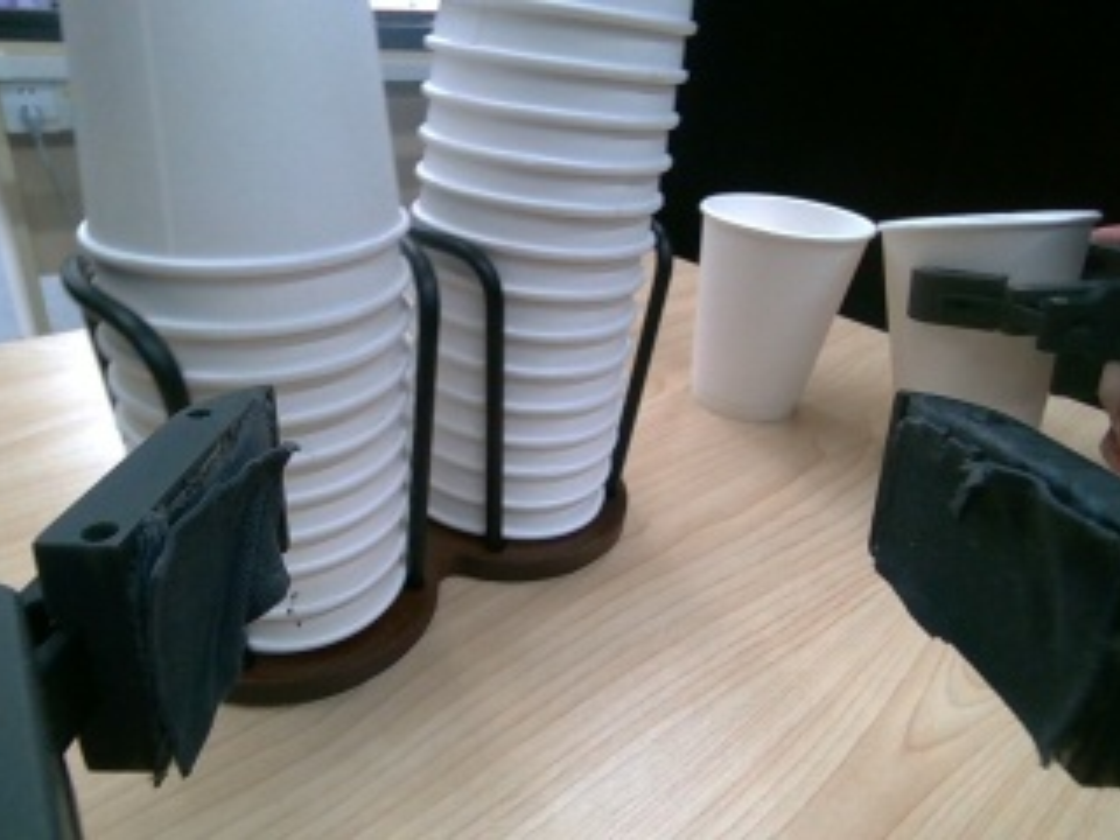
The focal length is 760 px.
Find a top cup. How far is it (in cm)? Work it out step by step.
Pixel: (232, 127)
Opposite edges: (78, 129), (386, 129)
Size in the image = 386 - 78 = 308 px
Actual size: about 7.2 cm
Depth = focal length * actual size / size in the image = 760 * 7.2 / 308 = 17.8 cm
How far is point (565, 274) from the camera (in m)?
0.248
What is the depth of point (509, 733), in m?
0.235
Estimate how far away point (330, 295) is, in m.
0.190
